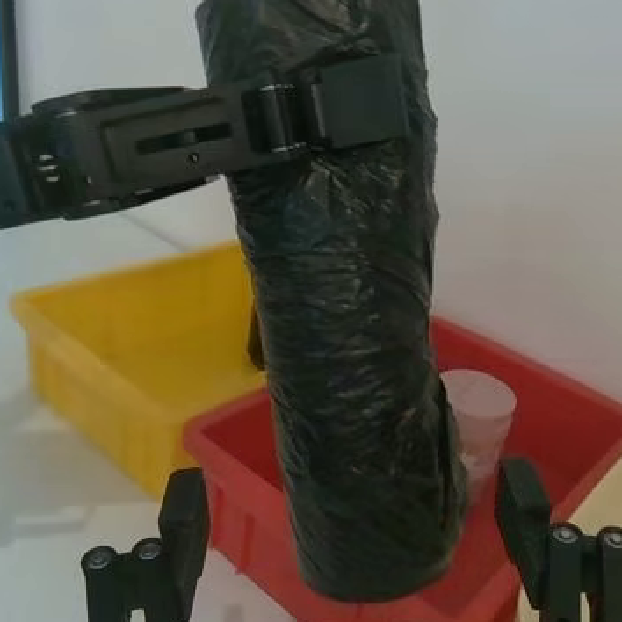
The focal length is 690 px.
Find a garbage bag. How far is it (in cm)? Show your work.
Pixel: (338, 224)
Endpoints: (257, 296), (432, 263)
Apparent size = √((432 − 257)² + (296 − 263)²) = 178 px
Physical size ≈ 4.4 cm
Depth = focal length × physical size ÷ apparent size = 690 × 4.4 ÷ 178 = 17.1 cm
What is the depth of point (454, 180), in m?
0.504
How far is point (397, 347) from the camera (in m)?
0.168
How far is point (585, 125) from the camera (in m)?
0.432
